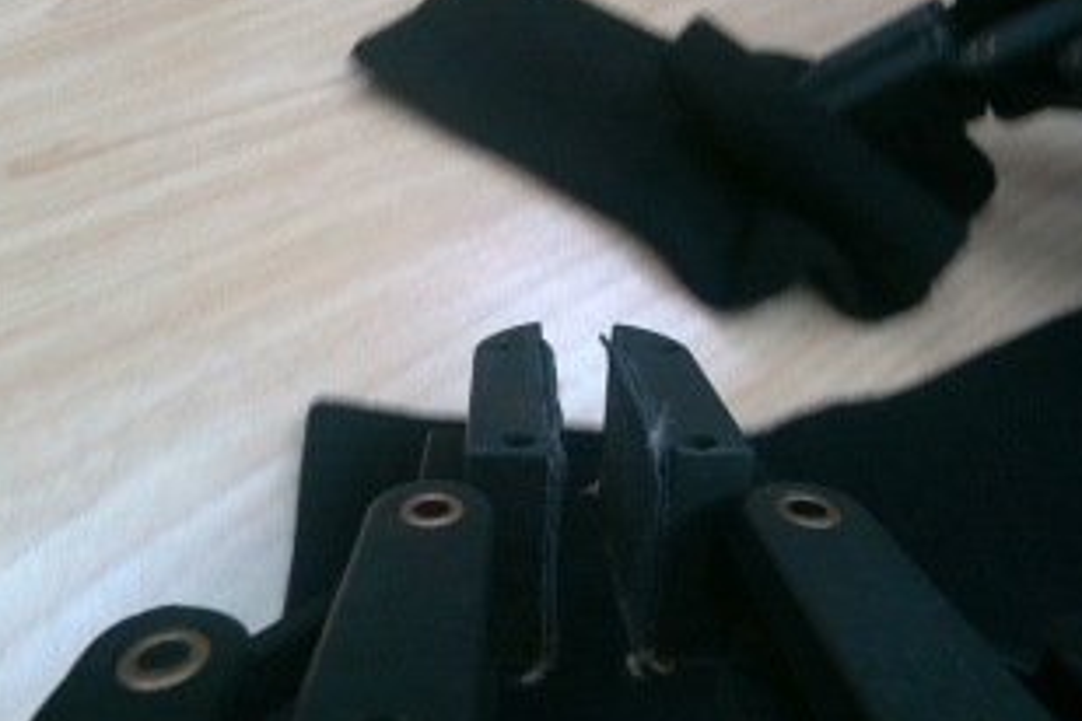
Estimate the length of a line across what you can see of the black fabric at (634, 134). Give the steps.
Real span ≈ 16.3 cm
Endpoints: (380, 31), (948, 261)
Span in pixels = sqrt((948 - 380)^2 + (261 - 31)^2) = 613 px
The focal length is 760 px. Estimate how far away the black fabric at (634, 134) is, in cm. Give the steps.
Depth = focal length * real span / span in pixels = 760 * 16.3 / 613 = 20.2 cm
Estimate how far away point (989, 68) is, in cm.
16.3
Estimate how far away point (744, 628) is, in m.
0.071
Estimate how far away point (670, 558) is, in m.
0.077
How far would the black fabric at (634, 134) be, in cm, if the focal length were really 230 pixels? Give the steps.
Depth = focal length * real span / span in pixels = 230 * 16.3 / 613 = 6.1 cm
